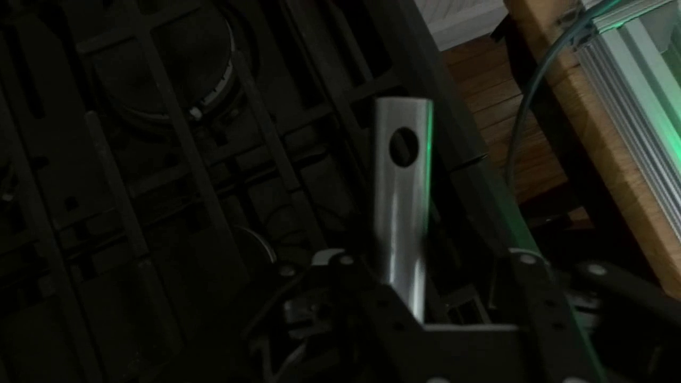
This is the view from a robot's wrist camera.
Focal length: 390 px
Q1. Report the depth value at pixel (200,359). I need it in centimetres. Reply in plain English.
A1. The camera sees pixel (200,359) at a depth of 8.4cm.

Q2. Please identify which of pixel (500,143) and pixel (53,316) is nearest the camera. Reply in plain English.
A2. In this photo, of pixel (500,143) and pixel (53,316), the one closer to the camera is pixel (53,316).

Q3. Answer this for the image: pixel (581,291) closer to the camera than pixel (466,352)?
A3. nope

Q4. Of pixel (549,90) and pixel (390,251), which sits deeper in the scene? Reply in plain English.
A4. Between pixel (549,90) and pixel (390,251), the greater distance from the camera belongs to pixel (549,90).

